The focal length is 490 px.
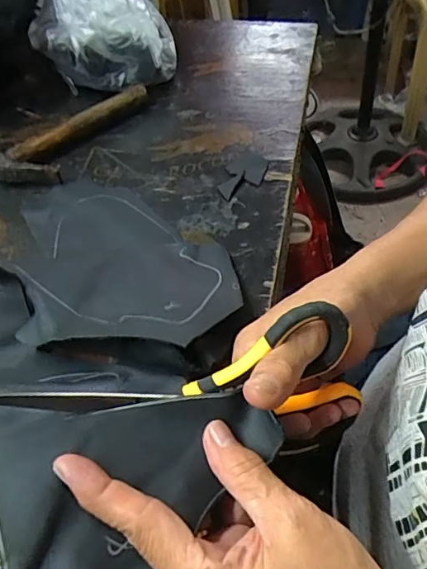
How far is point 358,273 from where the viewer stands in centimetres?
29.5

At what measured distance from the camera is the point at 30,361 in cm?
33.6

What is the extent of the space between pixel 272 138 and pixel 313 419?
320 millimetres

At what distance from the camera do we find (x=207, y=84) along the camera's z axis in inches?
23.07

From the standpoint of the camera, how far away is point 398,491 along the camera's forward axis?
259 mm

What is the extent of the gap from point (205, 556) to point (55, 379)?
0.166 meters

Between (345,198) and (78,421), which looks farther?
(345,198)

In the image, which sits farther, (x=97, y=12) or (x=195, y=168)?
(x=97, y=12)

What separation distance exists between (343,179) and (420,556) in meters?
1.383

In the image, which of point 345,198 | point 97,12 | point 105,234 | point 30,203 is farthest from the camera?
point 345,198

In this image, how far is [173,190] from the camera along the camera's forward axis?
0.473 meters

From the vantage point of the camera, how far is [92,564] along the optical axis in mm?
205

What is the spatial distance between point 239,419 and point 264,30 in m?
0.577

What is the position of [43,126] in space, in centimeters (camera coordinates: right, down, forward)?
(-19.5, -18.2, 57.7)

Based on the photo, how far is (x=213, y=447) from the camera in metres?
0.244

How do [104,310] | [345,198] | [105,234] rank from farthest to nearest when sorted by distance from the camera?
[345,198] → [105,234] → [104,310]

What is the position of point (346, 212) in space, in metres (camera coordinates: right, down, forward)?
(0.400, -0.216, 1.452)

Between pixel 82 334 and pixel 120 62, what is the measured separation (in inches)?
14.74

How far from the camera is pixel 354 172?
150.9 cm

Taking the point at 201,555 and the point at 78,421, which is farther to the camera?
the point at 78,421

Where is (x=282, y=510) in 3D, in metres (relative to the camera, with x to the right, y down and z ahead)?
(0.030, 0.098, 0.215)

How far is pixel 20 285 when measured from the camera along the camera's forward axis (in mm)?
337

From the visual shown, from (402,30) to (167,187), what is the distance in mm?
1438
